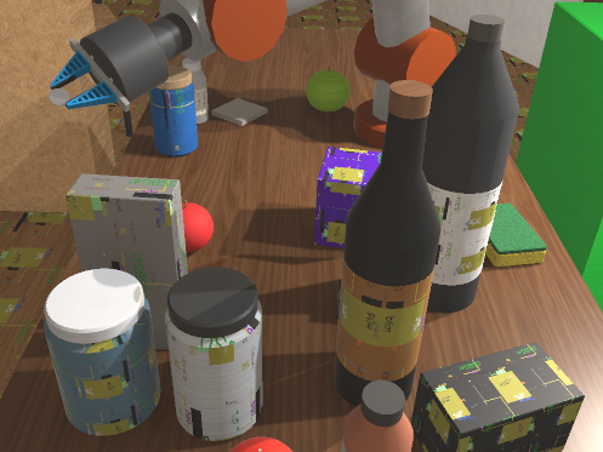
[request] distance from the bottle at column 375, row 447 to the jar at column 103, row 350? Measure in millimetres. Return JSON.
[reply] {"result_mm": 218}
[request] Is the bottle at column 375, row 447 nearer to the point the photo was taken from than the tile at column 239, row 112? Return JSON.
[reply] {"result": true}
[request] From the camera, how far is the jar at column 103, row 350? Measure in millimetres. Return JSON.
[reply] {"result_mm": 491}
